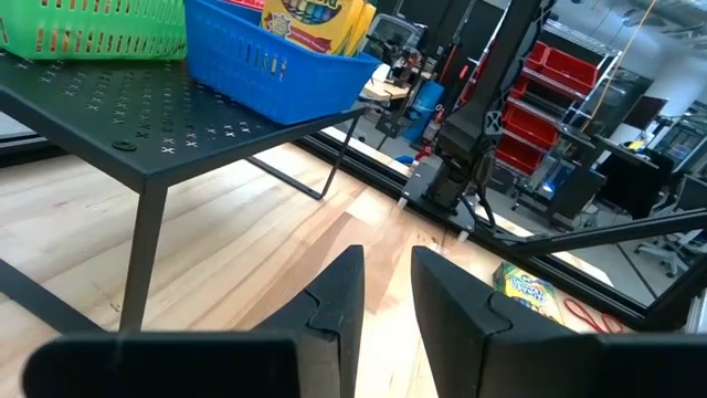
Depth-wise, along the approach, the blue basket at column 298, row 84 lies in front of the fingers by 155 mm.
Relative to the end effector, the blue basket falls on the left.
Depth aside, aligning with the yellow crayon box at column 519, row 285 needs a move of 195 mm right and 197 mm down.
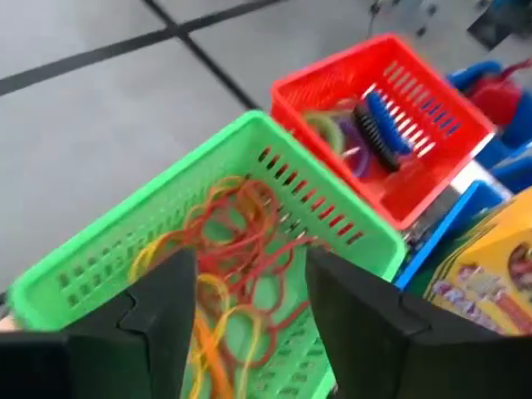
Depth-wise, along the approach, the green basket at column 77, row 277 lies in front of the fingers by 43 mm.
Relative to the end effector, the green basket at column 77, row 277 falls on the left.
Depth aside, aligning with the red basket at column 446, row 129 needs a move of 165 mm right and 15 mm up.
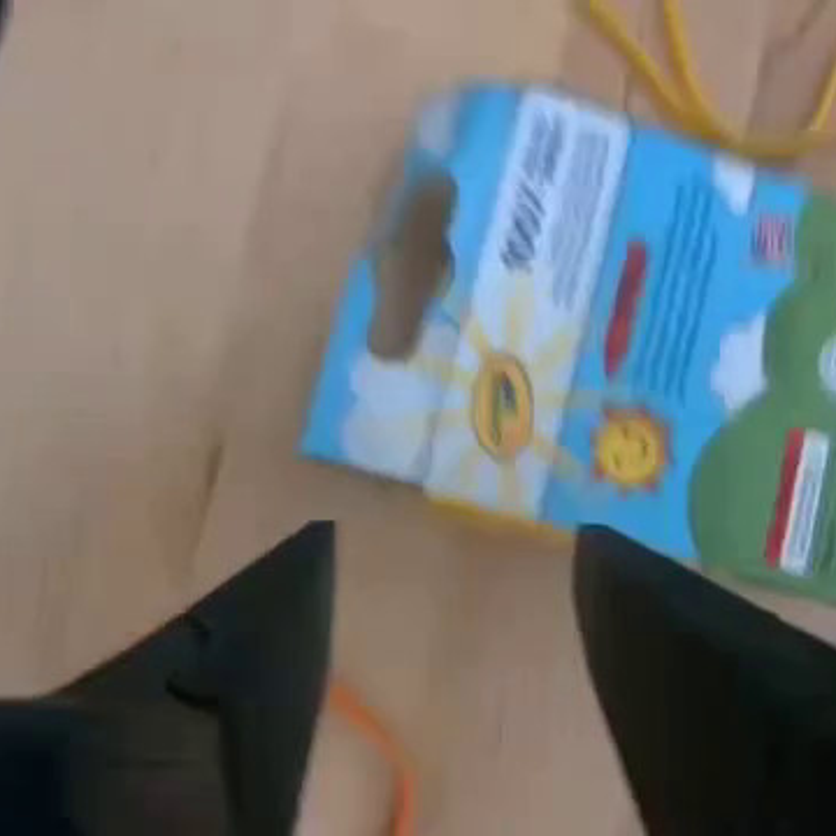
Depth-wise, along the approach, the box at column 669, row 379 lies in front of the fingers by 27 mm.
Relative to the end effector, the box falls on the right.
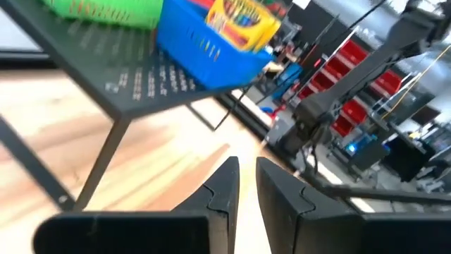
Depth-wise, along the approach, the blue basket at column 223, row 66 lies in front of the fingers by 146 mm.
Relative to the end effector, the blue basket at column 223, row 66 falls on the left.
